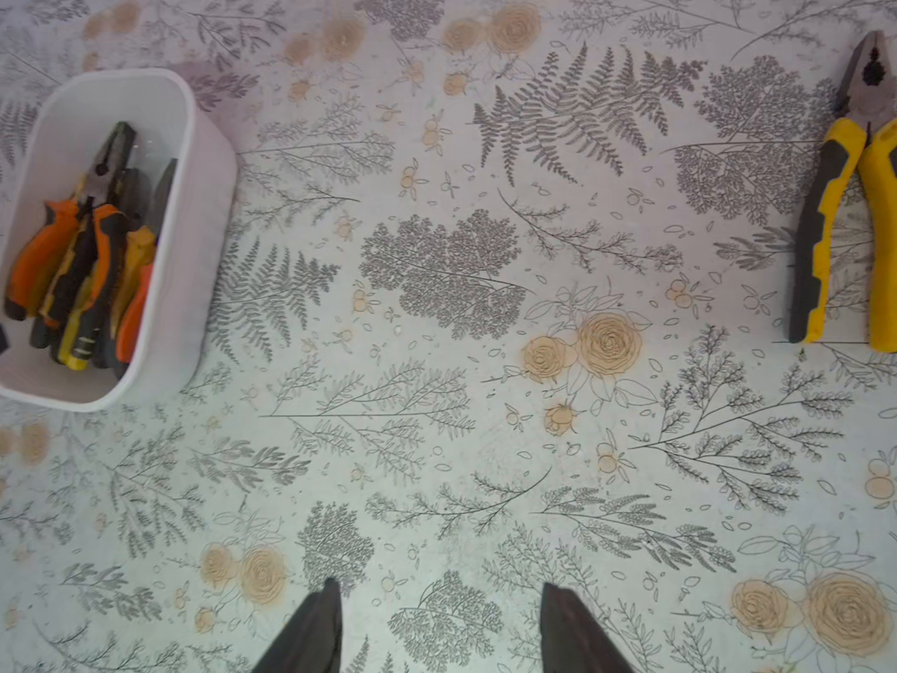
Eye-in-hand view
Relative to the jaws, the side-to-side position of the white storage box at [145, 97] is 241 mm left.
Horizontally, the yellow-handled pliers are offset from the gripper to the right.
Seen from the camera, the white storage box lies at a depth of 353 mm.
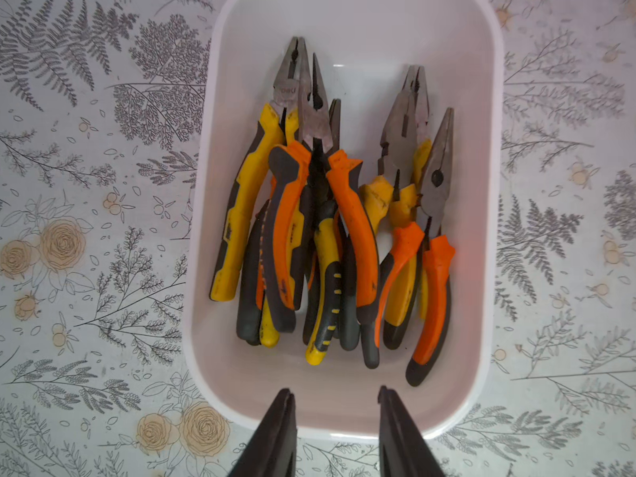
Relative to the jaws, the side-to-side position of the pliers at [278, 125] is 43 mm left.
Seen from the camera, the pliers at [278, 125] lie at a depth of 174 mm.
